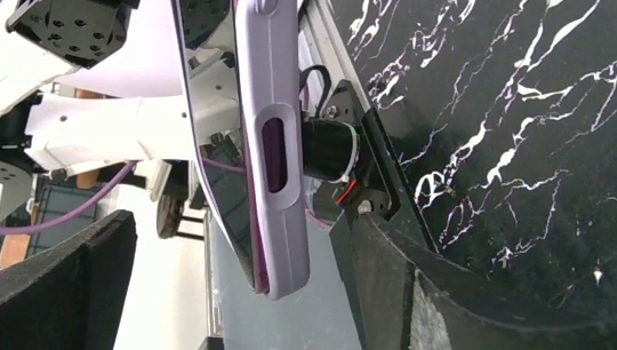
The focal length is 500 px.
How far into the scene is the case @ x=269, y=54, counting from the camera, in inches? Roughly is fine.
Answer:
Around 4 inches.
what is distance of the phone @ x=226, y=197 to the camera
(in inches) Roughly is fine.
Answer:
Around 6 inches.
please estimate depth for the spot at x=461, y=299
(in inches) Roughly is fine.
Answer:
Around 3 inches.
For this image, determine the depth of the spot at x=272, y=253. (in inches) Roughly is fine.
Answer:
Around 5 inches.
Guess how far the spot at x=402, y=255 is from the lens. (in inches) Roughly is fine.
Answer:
Around 4 inches.
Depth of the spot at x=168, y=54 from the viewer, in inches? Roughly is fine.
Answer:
Around 29 inches.
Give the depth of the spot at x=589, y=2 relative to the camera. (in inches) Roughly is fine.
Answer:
Around 12 inches.
